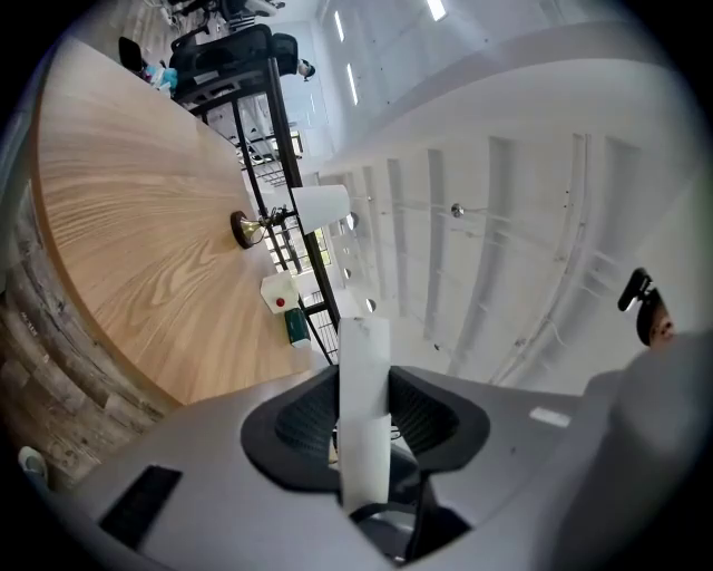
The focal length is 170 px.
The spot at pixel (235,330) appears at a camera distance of 12.6 in.
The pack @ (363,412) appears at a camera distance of 3.4 in.
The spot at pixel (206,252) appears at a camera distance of 11.2 in.
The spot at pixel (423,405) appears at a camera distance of 2.5 in.
